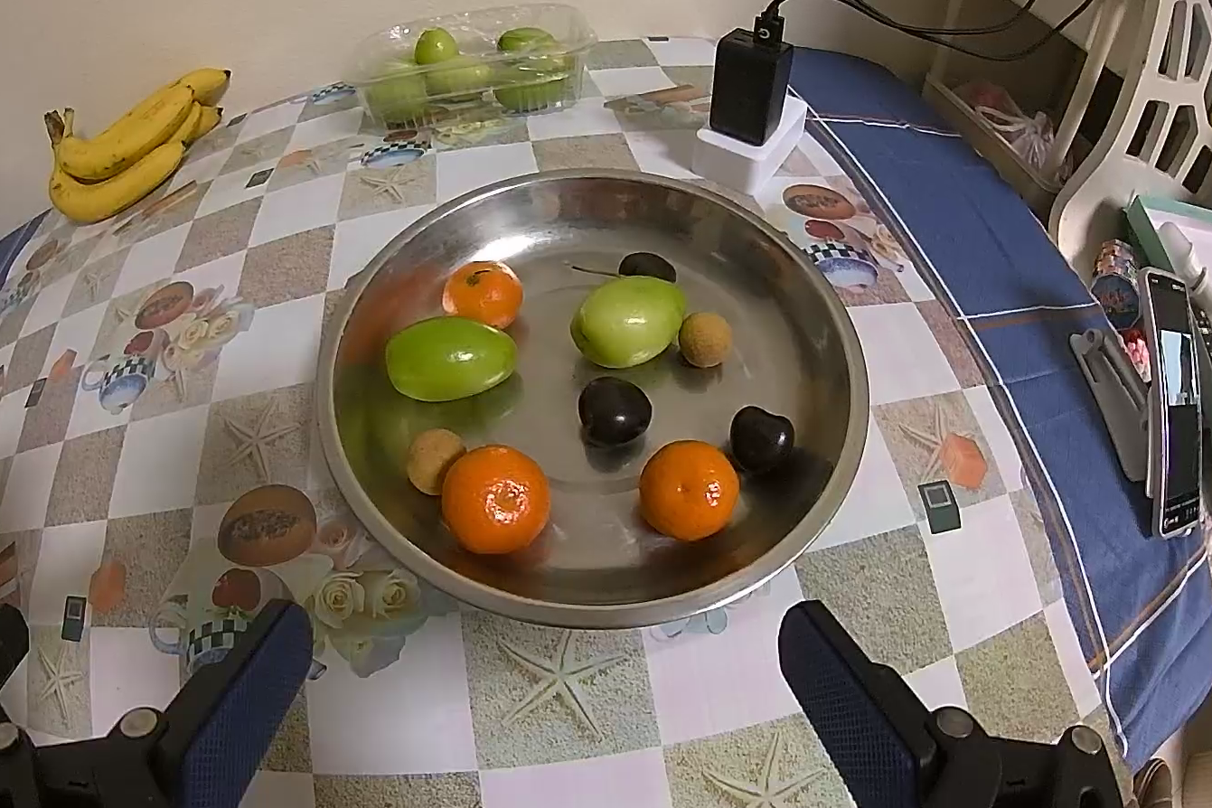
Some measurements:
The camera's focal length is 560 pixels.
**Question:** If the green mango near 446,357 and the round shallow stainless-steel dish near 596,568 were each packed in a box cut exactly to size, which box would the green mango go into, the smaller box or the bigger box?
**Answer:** the smaller box

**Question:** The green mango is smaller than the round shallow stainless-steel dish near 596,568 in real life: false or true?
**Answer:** true

